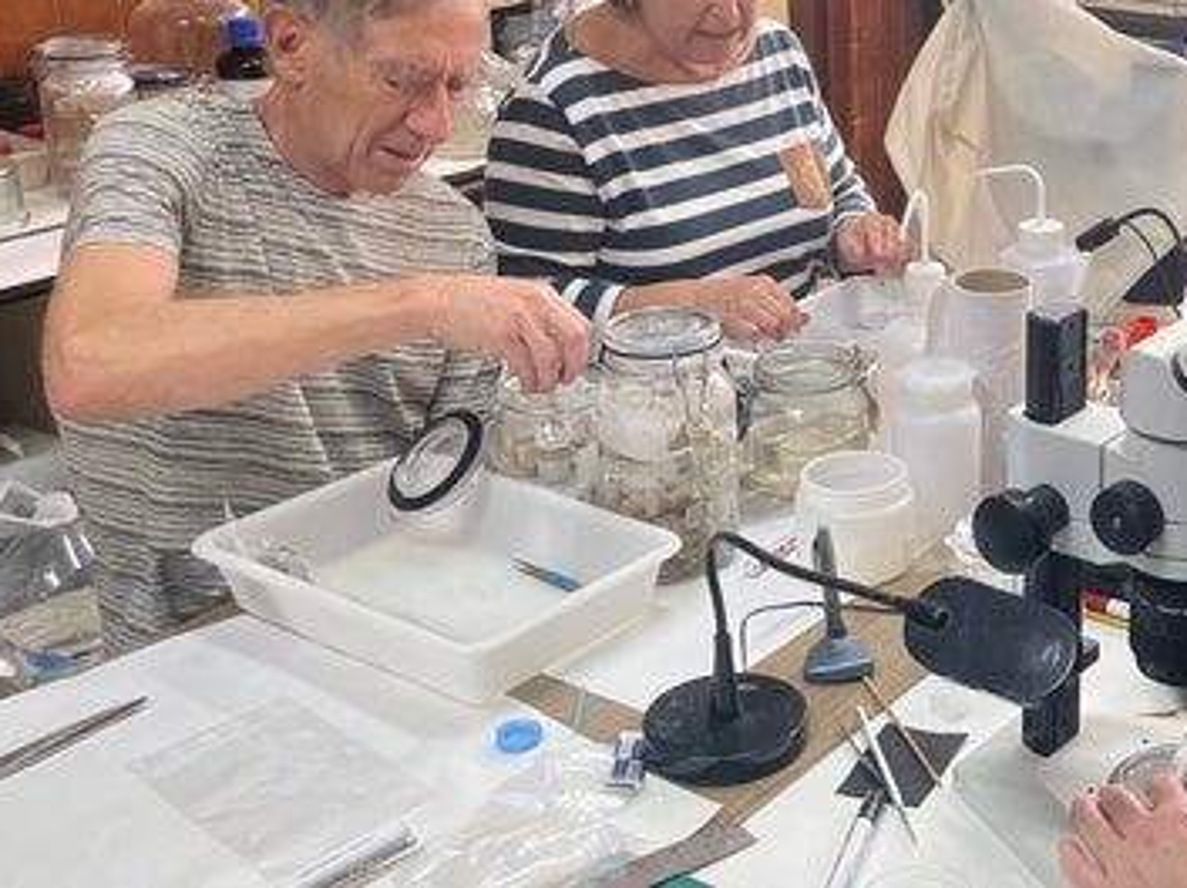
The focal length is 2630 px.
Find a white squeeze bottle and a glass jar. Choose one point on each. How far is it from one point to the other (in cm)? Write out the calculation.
White squeeze bottle: at (906, 324), depth ≈ 200.3 cm
Glass jar: at (667, 428), depth ≈ 186.5 cm
Difference across the image ≈ 18.3 cm
Depth difference = 200.3 - 186.5 = 13.8 cm
Straight-line distance = √(difference across the image² + depth difference²) = √(18.3² + 13.8²) = 22.9 cm
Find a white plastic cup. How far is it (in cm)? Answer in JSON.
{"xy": [859, 512], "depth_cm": 183.6}
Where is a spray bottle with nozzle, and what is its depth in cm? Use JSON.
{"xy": [1044, 247], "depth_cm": 205.7}
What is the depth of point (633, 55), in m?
2.458
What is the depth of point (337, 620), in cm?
176.0
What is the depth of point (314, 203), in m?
2.065
